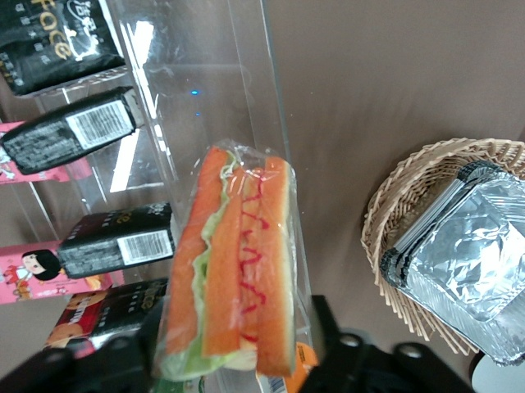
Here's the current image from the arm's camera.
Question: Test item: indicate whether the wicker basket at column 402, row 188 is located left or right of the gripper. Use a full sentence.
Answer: To line up with the wicker basket at column 402, row 188, the gripper must shift right.

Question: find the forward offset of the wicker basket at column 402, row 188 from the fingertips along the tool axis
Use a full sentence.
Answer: The forward offset of the wicker basket at column 402, row 188 from the gripper's fingertips along the tool axis is 167mm.

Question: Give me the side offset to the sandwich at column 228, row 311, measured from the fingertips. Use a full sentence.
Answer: Compared with the fingertips, the sandwich at column 228, row 311 sits off to the side by 3mm left.

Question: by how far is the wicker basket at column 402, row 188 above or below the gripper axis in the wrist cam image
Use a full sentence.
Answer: In the gripper's frame, the wicker basket at column 402, row 188 sits relative to its pointing line, up or down, at 41mm up.

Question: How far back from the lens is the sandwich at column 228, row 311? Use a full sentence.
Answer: The sandwich at column 228, row 311 lies at roughly 111mm from the camera.

